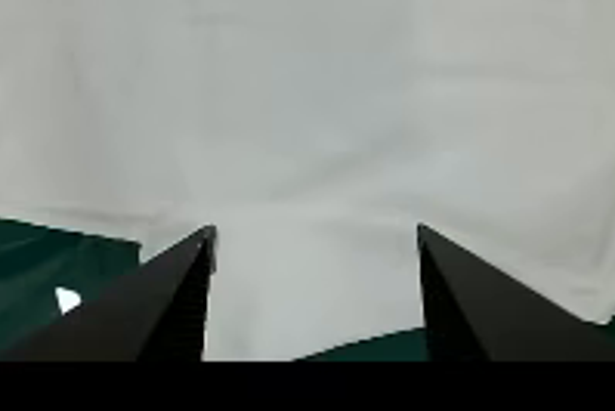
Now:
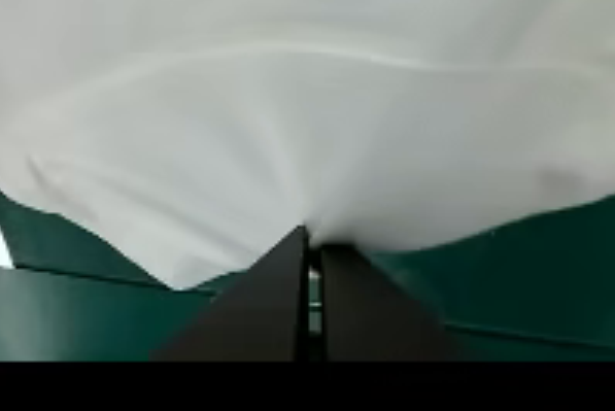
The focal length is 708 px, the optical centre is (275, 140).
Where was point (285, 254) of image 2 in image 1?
on the gripper
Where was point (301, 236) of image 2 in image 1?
on the gripper
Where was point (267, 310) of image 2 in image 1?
on the gripper
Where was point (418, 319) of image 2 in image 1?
on the gripper
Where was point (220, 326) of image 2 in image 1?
on the gripper
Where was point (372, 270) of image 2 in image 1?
on the gripper
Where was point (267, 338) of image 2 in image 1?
on the gripper
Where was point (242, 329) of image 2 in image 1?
on the gripper
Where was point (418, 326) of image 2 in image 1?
on the gripper
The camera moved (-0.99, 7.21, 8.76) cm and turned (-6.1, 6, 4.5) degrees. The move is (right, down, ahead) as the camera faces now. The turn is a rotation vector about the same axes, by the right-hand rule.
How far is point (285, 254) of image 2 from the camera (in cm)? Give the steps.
In image 1: it moves with the camera, so can't triangulate
Depth by eye ≈ 14.8 cm
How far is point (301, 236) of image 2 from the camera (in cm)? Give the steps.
In image 1: it moves with the camera, so can't triangulate
Depth by eye ≈ 16.1 cm
